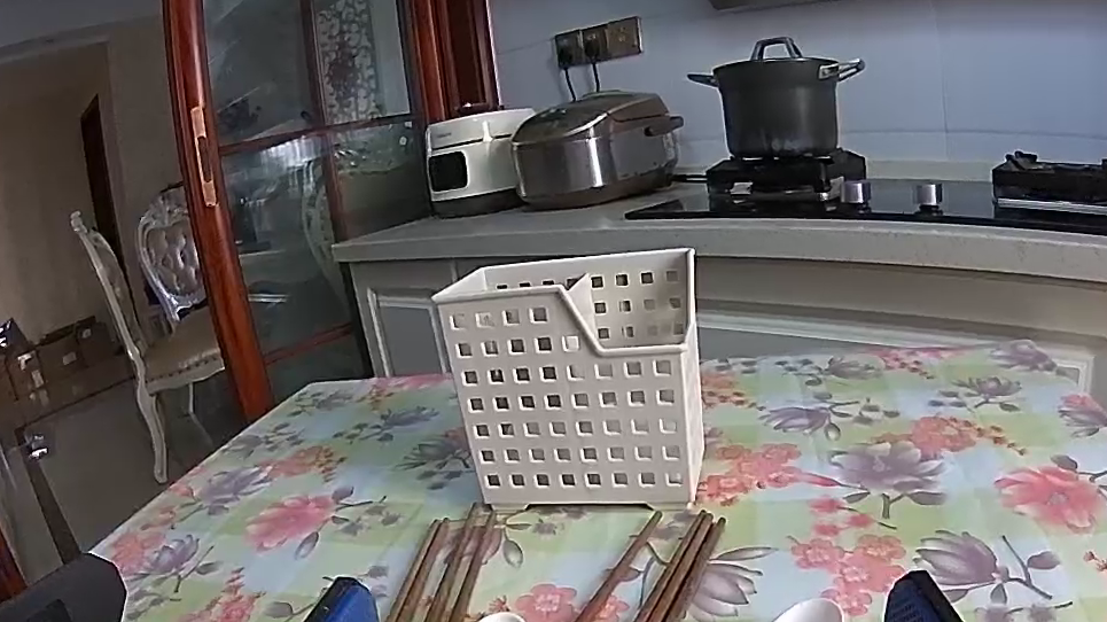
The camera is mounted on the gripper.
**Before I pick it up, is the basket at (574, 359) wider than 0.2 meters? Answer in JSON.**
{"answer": false}

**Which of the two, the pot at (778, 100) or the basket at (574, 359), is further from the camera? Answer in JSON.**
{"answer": "pot"}

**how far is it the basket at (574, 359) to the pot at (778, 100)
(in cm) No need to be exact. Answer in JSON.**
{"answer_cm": 78}

